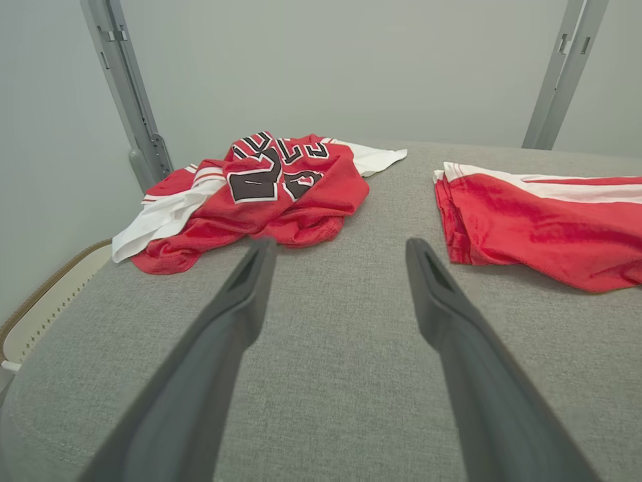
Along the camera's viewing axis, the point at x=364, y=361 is 23 cm out.
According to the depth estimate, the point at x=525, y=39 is 63 cm from the camera.
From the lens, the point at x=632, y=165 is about 43 cm away.
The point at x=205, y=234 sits 31 cm from the camera.
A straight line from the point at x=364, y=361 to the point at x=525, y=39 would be 75 cm long.
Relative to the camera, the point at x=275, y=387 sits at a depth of 22 cm.
